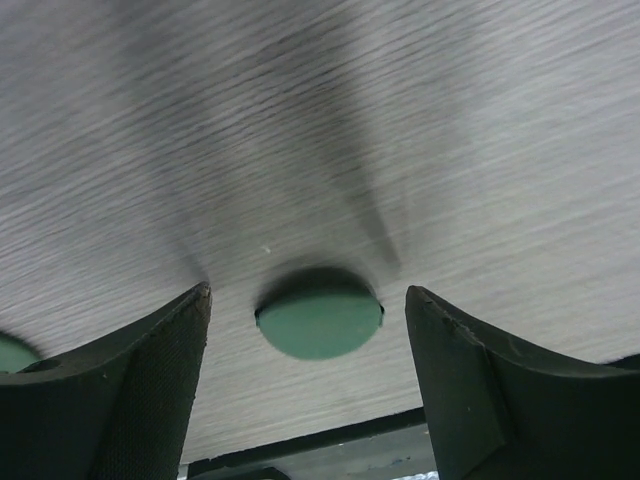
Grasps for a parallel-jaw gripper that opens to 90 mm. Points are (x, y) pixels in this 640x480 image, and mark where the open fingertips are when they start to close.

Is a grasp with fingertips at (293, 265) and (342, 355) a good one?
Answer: Yes

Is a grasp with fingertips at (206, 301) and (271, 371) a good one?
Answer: No

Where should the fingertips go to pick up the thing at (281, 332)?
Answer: [[246, 342], [406, 293]]

